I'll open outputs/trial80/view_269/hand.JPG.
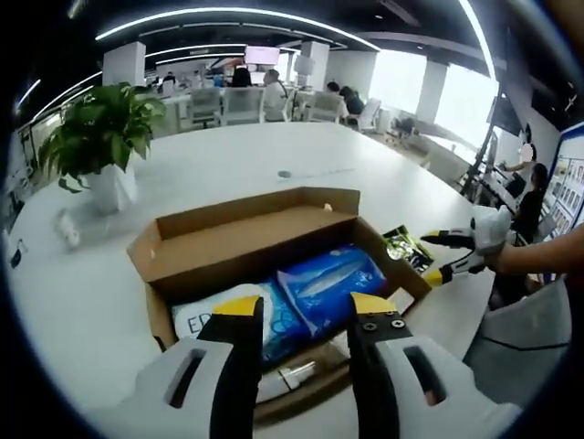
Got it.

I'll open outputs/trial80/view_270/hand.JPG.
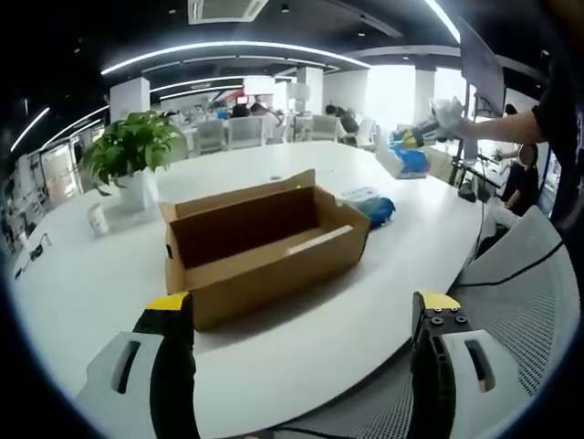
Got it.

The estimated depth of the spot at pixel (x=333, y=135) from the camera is 3047 millimeters.
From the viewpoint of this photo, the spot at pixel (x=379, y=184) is 650 millimeters away.
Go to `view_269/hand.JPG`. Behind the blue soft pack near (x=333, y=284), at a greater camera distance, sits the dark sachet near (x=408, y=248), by 142 millimeters.
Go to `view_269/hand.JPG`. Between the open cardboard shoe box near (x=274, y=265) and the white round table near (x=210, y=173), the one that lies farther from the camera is the white round table.
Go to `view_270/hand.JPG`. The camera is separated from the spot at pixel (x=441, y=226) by 418 millimeters.
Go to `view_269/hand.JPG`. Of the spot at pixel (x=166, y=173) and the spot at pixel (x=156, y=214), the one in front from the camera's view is the spot at pixel (x=156, y=214).
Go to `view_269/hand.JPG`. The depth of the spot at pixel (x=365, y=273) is 233 millimeters.
